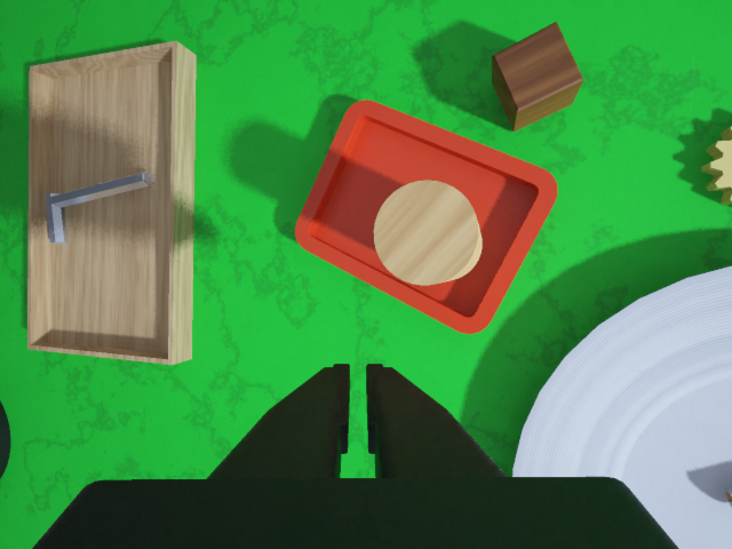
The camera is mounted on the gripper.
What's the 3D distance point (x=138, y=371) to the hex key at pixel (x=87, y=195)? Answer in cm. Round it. The distance separating point (x=138, y=371) and the hex key at pixel (x=87, y=195) is roughly 12 cm.
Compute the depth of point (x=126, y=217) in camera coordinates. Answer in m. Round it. Along the camera's viewing axis, point (x=126, y=217) is 0.27 m out.
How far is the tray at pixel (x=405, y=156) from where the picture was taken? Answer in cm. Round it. The tray at pixel (x=405, y=156) is at a depth of 21 cm.
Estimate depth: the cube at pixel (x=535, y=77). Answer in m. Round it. In camera coordinates, the cube at pixel (x=535, y=77) has a depth of 0.17 m.
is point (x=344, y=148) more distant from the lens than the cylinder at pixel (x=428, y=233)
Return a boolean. True
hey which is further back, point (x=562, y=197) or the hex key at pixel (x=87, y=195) Of point (x=562, y=197) and the hex key at pixel (x=87, y=195), the more remote from the camera is the hex key at pixel (x=87, y=195).
